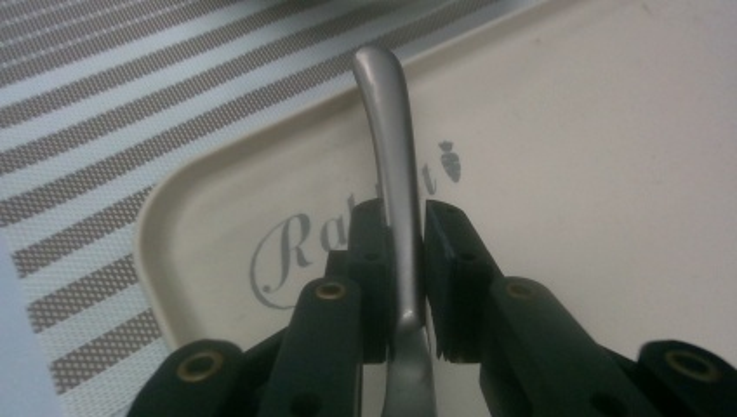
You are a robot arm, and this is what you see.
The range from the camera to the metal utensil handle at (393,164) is 9.9 cm.
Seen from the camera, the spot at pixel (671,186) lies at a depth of 16.8 cm.
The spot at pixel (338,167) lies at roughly 15.8 cm from the camera.
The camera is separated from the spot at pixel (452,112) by 17.3 cm.
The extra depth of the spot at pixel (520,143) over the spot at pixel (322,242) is 2.5 cm.
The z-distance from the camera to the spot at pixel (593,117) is 17.9 cm.
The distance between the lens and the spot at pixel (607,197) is 16.4 cm.
